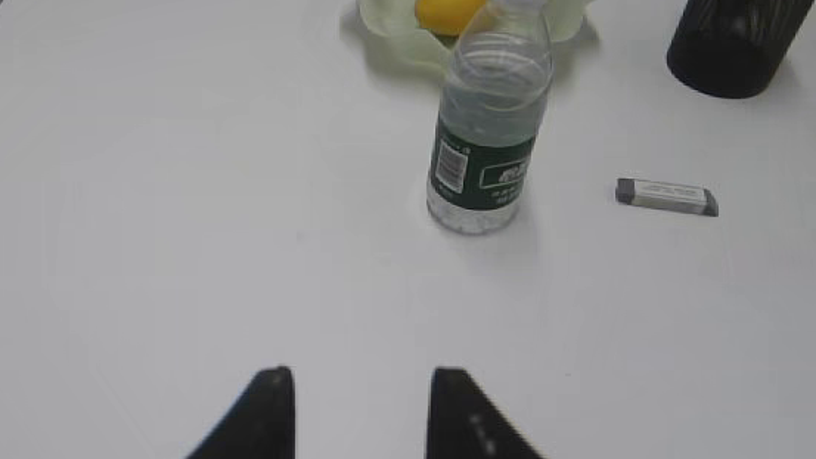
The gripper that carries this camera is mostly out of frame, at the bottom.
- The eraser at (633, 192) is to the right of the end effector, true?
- Yep.
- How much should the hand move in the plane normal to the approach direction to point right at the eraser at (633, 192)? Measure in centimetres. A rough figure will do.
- 18 cm to the right, then 7 cm down.
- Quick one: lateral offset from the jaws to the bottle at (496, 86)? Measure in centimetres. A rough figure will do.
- 7 cm to the right.
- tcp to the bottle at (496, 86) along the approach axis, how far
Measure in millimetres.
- 280 mm.
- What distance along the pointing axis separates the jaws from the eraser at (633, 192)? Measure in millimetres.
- 348 mm.
